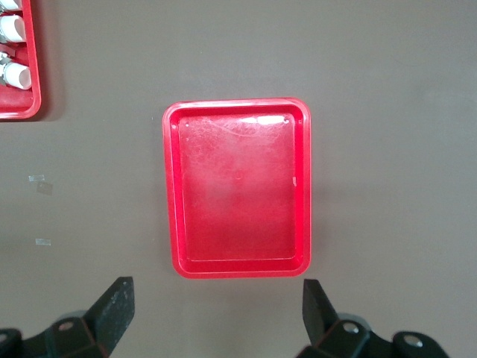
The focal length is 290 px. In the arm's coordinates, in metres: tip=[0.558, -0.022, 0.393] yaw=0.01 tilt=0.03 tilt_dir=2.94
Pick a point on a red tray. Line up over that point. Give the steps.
Red tray: at (239, 175)
Going straight down, the gripper lands at: (239, 188)
Error right in the image ≈ 0.000 m
Error up in the image ≈ 0.025 m
Image right, in the arm's axes = (cos(yaw), sin(yaw)) = (cos(0.01), sin(0.01)) = (1.000, 0.010)
Image up, in the arm's axes = (-sin(yaw), cos(yaw)) = (-0.010, 1.000)
Move = error right × image right + error up × image up = 0.000 × (1.000, 0.010) + 0.025 × (-0.010, 1.000) = (0.000, 0.025) m
New position = tip + move = (0.558, -0.022) + (0.000, 0.025) = (0.558, 0.003) m
Distance to move = √(0.000² + 0.025²) = 0.025 m
Lined up before the move (within 0.02 m)? 0.025 ≥ 0.02, so no
